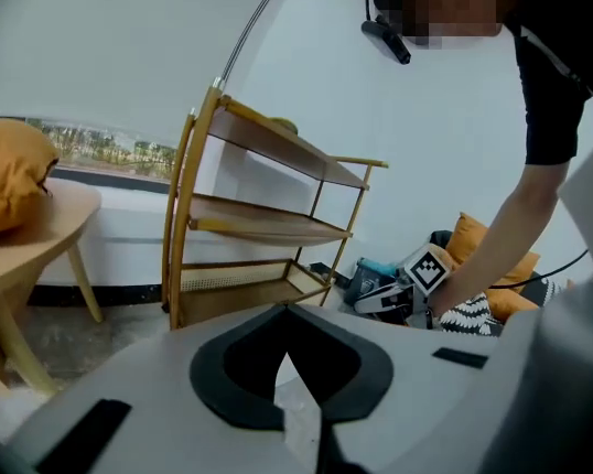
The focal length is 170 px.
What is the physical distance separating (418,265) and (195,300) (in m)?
0.721

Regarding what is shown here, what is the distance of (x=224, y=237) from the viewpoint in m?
0.653

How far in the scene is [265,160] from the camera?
0.644 metres

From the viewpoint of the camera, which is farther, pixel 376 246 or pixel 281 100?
pixel 376 246

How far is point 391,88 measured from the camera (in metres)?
0.961

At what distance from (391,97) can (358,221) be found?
106.2cm

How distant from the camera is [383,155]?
1.086 metres

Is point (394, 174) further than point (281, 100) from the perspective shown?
Yes

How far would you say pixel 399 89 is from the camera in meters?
0.926

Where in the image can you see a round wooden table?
(13,272)

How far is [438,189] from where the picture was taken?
2.892 ft

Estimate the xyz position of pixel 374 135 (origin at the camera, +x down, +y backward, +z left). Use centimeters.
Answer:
(-79.2, -111.0, -62.6)

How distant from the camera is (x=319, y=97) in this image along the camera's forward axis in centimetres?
68.3

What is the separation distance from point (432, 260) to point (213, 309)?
696 millimetres

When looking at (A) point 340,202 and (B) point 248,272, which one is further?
(A) point 340,202

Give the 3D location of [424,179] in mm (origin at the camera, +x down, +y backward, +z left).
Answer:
(-371, -928, -870)

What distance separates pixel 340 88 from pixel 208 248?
1.111 m

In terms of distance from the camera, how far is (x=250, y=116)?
242 millimetres
